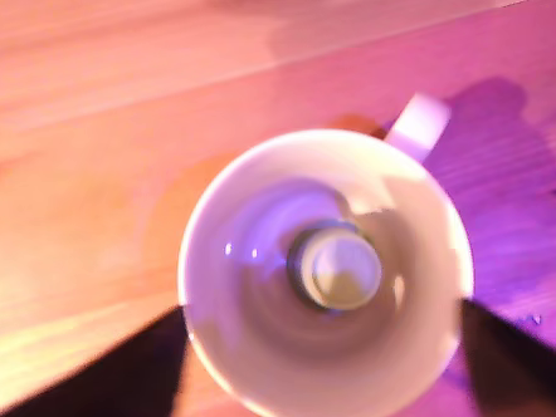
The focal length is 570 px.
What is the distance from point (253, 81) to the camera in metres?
0.242

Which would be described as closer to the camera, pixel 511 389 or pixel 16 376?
pixel 511 389

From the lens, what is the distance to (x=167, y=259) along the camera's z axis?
0.779ft

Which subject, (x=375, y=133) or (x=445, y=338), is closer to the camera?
(x=445, y=338)

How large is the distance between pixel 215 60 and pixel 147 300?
10.5cm

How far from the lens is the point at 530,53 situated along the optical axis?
238mm

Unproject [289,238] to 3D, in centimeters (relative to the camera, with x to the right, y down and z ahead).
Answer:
(0.5, 1.2, 22.9)

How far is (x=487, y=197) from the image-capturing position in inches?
9.20

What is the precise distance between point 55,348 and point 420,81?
187 millimetres

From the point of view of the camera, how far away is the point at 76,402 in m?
0.088

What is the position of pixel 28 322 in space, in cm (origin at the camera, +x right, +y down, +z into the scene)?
(-10.1, 4.6, 23.8)

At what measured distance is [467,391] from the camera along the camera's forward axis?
0.742ft

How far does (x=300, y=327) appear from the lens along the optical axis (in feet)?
0.699

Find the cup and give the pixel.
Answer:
[268,376]

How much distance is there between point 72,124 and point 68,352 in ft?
0.309

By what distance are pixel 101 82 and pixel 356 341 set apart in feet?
0.493

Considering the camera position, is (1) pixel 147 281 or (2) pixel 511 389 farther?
(1) pixel 147 281

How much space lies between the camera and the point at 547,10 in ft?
0.784
